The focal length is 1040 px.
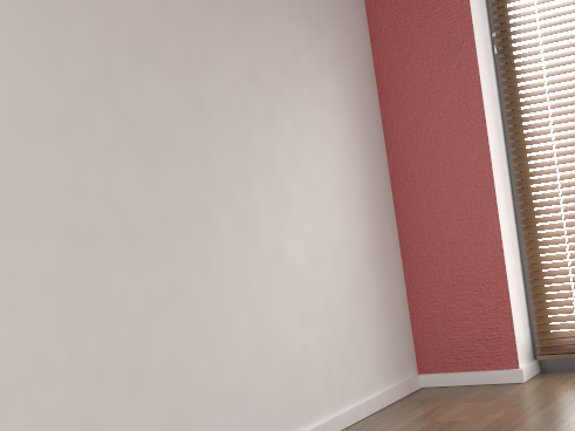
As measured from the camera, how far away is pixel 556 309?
15.3ft

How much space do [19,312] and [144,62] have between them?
1.01 metres

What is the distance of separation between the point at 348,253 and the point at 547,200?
0.97m

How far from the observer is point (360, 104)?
15.4ft

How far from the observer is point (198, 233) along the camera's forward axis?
355 cm

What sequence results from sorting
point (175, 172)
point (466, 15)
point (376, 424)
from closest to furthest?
point (175, 172) → point (376, 424) → point (466, 15)

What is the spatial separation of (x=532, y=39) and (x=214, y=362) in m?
2.14

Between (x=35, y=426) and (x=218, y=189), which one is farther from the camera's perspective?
(x=218, y=189)

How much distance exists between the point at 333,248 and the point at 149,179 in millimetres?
1173

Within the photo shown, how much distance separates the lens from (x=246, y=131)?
12.7 ft

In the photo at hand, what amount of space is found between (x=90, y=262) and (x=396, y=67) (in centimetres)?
219

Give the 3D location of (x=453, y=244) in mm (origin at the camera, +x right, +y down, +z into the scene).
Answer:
(755, 131, 4711)

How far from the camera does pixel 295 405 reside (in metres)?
3.92

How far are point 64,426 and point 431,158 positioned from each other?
2.40 meters

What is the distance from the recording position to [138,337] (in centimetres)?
321

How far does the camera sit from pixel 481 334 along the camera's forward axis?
4.67 meters

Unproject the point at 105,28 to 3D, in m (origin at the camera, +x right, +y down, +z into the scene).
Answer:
(-0.56, -0.58, 3.29)

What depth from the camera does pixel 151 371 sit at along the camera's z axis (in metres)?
3.24

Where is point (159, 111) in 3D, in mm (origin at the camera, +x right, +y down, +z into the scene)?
(-419, -338, 3458)

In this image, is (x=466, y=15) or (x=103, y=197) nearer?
(x=103, y=197)

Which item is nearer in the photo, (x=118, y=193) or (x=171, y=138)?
(x=118, y=193)

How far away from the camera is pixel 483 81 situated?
462 centimetres

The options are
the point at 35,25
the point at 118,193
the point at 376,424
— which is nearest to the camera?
the point at 35,25
